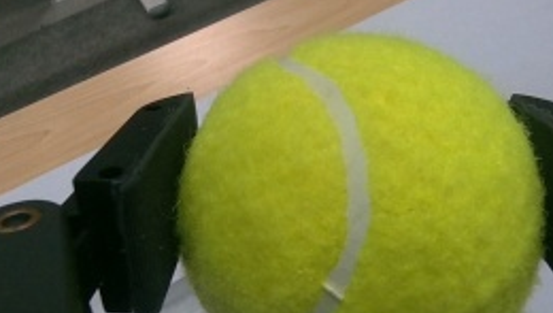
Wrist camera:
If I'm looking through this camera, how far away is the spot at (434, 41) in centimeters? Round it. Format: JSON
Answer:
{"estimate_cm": 38}
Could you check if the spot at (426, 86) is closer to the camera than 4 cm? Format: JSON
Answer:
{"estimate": false}
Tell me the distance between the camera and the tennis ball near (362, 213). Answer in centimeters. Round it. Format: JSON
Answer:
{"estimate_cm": 7}
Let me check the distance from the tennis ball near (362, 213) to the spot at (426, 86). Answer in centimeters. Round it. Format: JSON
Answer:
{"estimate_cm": 3}
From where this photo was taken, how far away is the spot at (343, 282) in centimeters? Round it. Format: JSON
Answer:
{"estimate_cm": 7}
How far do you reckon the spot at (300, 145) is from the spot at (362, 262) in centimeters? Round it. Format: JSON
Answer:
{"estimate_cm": 2}
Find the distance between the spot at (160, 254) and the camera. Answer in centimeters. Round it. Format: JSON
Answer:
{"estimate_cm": 9}
